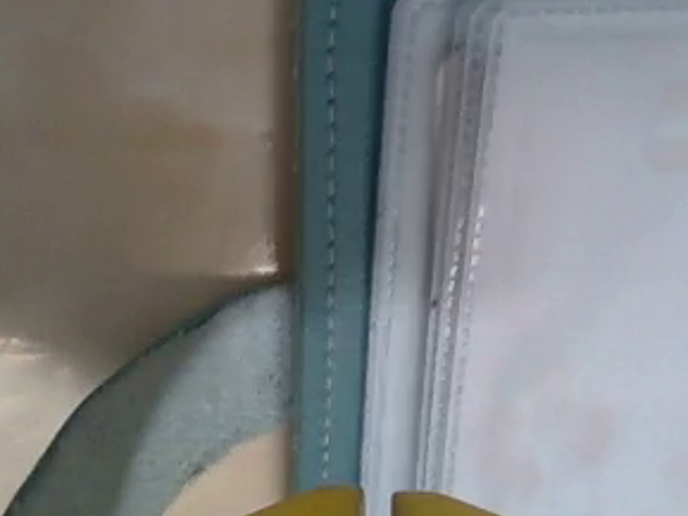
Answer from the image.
How far off is the surface at (489, 317) from whoever took this picture, in cm?
11.5
Report the depth value at the surface at (577, 379). In cm, please.
12.4
Need the farther of the surface at (465, 462) and the surface at (572, 72) from the camera.
surface at (465, 462)
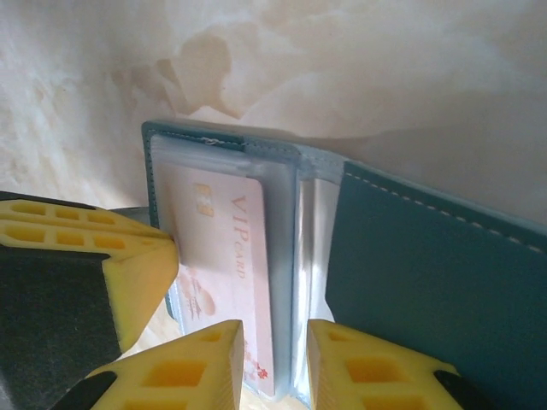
How far off is the surface at (266, 384) from whoever took this picture, in cm?
12.7
Report the depth value at the surface at (294, 353). In cm, please.
12.2
Need the farther of the surface at (46, 210) and the surface at (334, 204) from the camera.
surface at (46, 210)
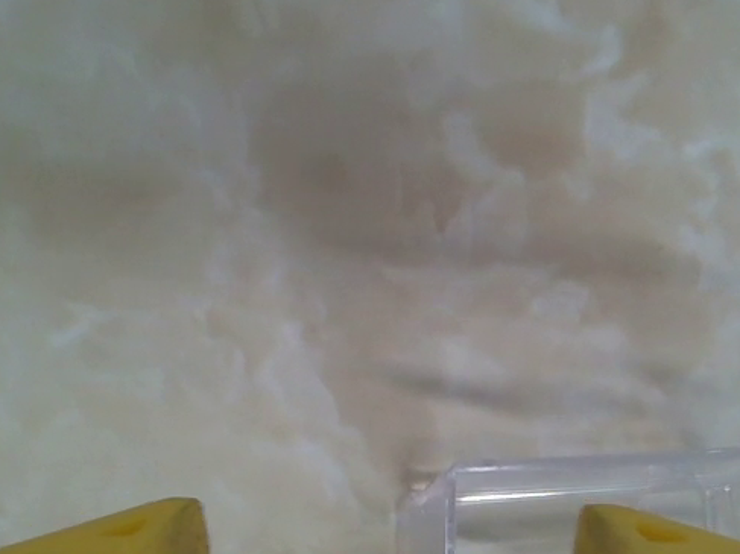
How far off is the surface at (363, 310) from whoever took this picture, in cm?
19.1
Report the depth value at the surface at (225, 330). In cm, please.
18.6
